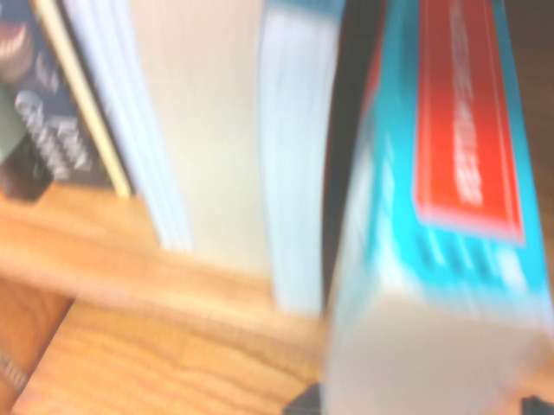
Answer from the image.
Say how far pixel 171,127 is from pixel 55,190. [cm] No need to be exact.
9cm

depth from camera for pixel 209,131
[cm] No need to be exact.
16cm

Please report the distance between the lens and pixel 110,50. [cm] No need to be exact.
15cm

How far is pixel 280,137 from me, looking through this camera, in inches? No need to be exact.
5in

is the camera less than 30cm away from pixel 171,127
yes

